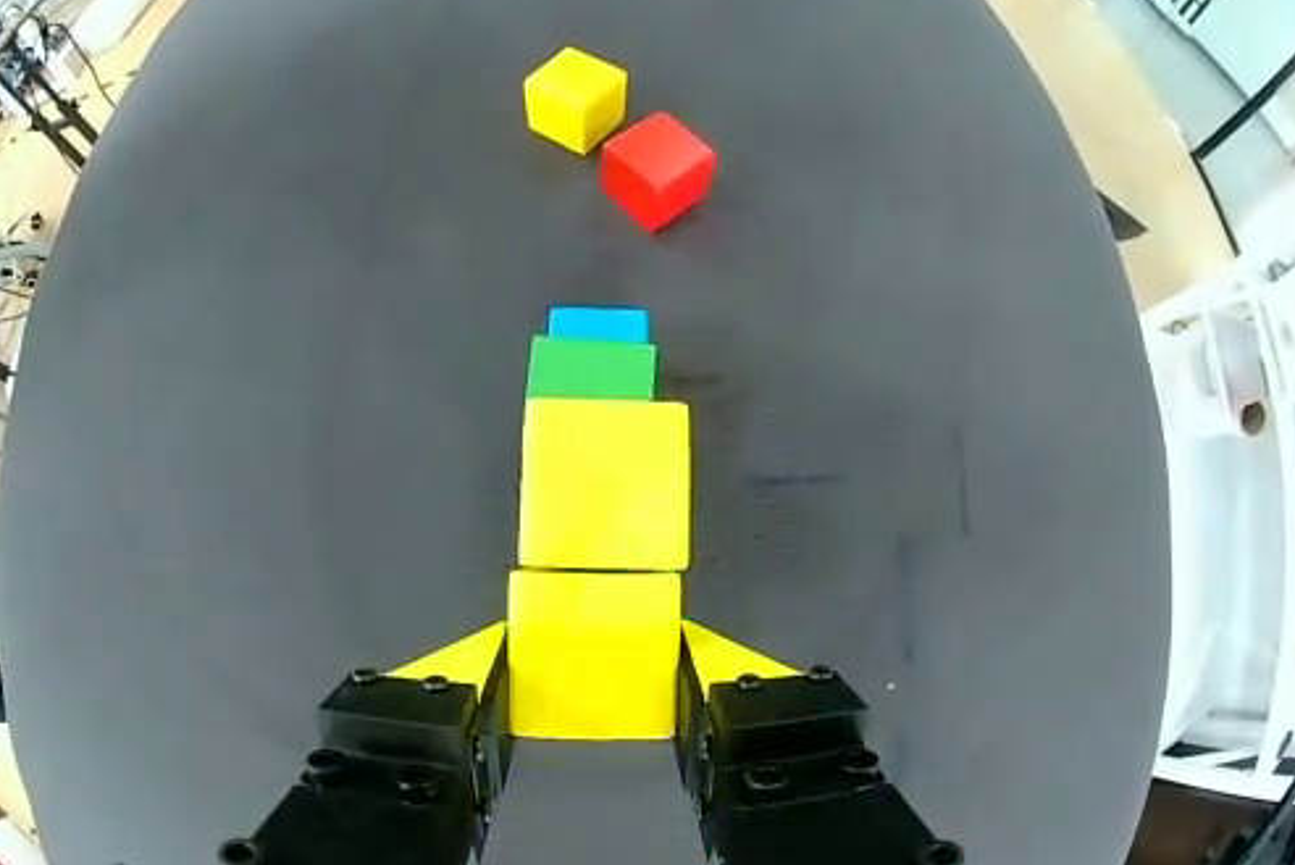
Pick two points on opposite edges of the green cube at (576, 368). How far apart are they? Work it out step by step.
Real size ~ 3.0 cm
Endpoints: (529, 368), (655, 368)
Size in the image = 655 - 529 = 126 px
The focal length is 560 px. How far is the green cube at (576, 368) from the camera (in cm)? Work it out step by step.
Depth = focal length * real size / size in the image = 560 * 3.0 / 126 = 13.3 cm
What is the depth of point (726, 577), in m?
0.178
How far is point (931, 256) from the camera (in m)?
0.210
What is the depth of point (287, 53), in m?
0.230
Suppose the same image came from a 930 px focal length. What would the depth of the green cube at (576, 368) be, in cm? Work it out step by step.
Depth = focal length * real size / size in the image = 930 * 3.0 / 126 = 22.1 cm
